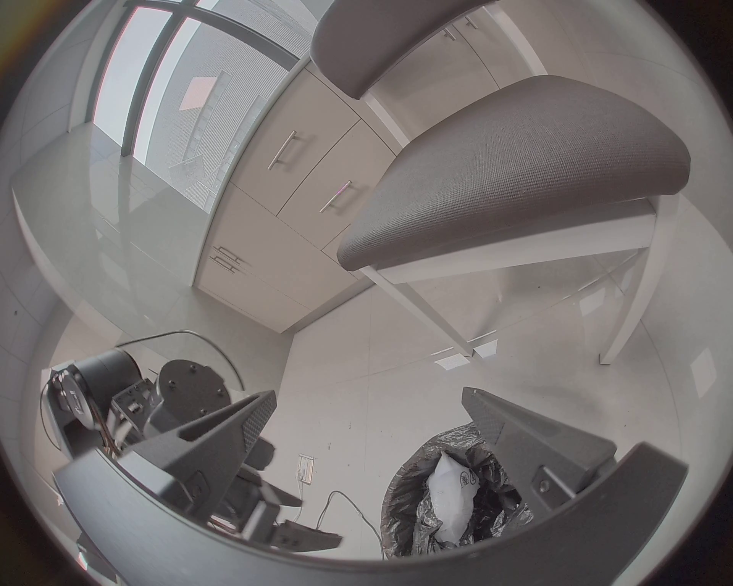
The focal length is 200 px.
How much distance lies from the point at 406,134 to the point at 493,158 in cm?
39.7

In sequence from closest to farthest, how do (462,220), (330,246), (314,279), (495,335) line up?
(462,220), (495,335), (330,246), (314,279)

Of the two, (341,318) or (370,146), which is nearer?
(370,146)

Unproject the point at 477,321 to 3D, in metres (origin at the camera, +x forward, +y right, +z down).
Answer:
(0.517, 0.316, 0.082)

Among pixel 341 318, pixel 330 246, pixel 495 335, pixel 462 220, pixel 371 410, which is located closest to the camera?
pixel 462 220

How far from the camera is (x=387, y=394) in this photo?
1.976ft

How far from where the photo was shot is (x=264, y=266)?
86.4 centimetres

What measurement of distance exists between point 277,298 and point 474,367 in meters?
0.981

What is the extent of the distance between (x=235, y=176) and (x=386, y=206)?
2.193 feet

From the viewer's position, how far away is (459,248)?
19.3 centimetres

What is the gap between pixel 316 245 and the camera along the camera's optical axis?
77.7 cm

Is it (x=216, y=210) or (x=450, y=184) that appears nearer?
(x=450, y=184)

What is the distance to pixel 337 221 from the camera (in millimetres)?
694

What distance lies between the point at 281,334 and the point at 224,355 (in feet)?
1.415

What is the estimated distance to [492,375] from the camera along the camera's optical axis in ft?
1.349

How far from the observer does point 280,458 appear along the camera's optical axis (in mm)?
759

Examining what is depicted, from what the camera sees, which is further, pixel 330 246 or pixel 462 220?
pixel 330 246

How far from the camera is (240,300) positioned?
106.0 cm

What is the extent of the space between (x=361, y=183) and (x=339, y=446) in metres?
0.909

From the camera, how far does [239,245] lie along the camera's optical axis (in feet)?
2.549

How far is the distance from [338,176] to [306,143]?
0.144 meters

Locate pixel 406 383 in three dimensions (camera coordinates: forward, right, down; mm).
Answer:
(576, 123, 281)

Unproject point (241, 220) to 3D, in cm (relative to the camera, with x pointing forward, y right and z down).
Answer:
(68.5, -50.5, -29.1)
